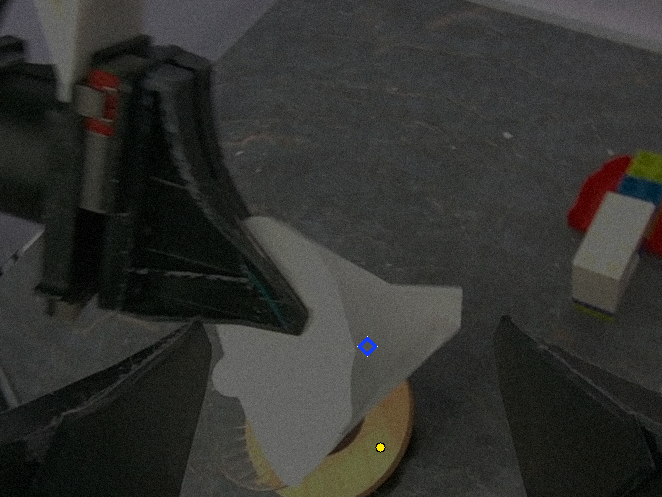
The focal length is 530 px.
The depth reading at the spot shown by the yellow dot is 0.331 meters.
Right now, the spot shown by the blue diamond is 0.047 meters from the gripper tips.
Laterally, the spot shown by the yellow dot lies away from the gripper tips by 0.017 meters to the right.
